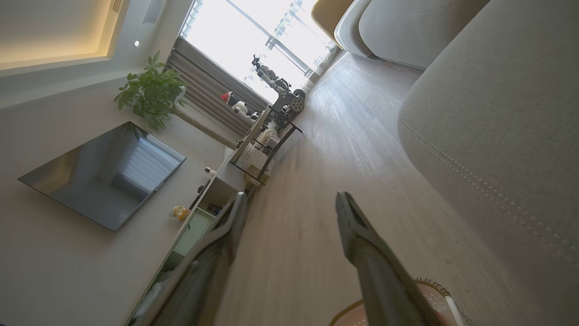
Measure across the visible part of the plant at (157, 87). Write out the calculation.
True size ≈ 90.6 cm
Endpoints: (135, 113), (174, 69)
Apparent size = √((174 − 135)² + (113 − 69)²) = 59 px
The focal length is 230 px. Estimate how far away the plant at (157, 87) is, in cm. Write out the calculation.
Distance = focal length × true size / apparent size = 230 × 90.6 / 59 = 353.2 cm
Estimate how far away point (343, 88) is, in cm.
215.3
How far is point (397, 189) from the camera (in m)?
0.805
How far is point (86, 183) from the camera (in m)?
2.003
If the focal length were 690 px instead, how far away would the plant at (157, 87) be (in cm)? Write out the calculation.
Distance = focal length × true size / apparent size = 690 × 90.6 / 59 = 1059.6 cm
